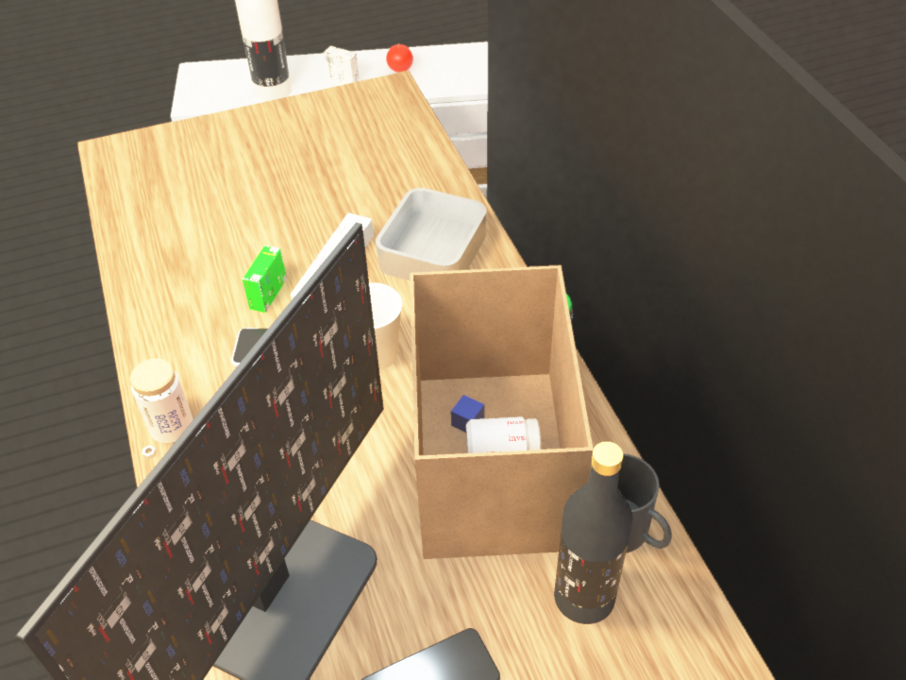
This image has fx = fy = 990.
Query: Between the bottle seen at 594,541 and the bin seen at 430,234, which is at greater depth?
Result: bin
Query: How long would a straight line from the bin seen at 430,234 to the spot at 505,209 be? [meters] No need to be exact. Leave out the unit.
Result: 0.6
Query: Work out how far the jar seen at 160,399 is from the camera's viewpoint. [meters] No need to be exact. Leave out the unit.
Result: 1.3
